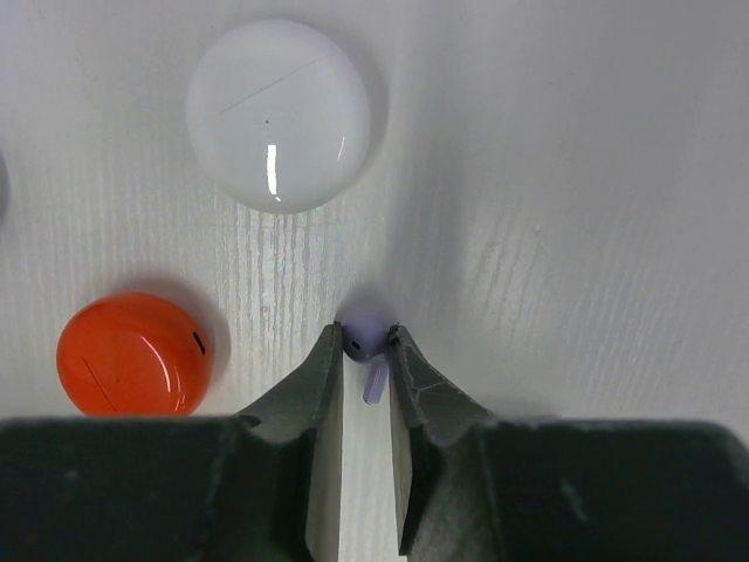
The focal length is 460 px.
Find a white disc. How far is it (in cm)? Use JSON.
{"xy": [279, 105], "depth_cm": 11.5}
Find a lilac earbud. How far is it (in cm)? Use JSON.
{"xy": [365, 334], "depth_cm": 14.7}
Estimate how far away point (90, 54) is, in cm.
13.2
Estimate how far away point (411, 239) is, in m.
0.14
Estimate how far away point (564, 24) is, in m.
0.12
